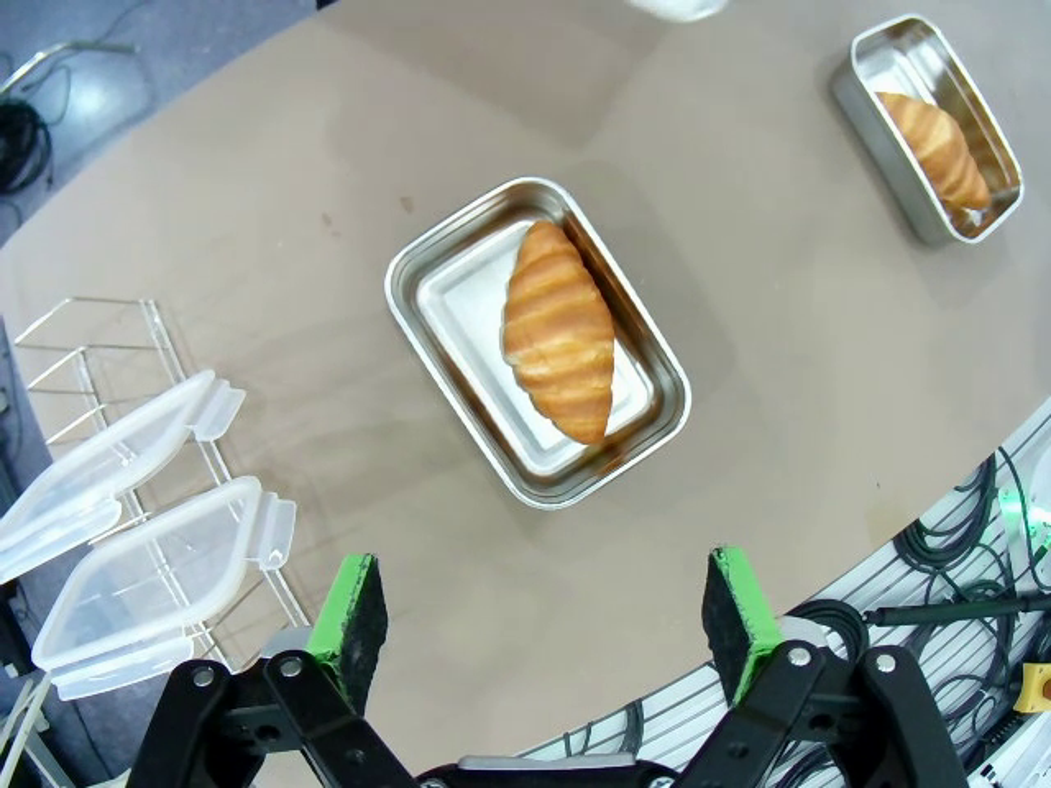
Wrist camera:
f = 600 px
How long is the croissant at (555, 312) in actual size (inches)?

around 5.1 inches

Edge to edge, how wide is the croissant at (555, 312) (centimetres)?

About 6.8 centimetres.

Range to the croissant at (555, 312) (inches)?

Its depth is about 14.1 inches.

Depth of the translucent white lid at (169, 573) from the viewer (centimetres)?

The depth is 39.8 centimetres.

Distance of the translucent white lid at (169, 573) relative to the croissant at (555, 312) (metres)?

My estimate is 0.357 metres.

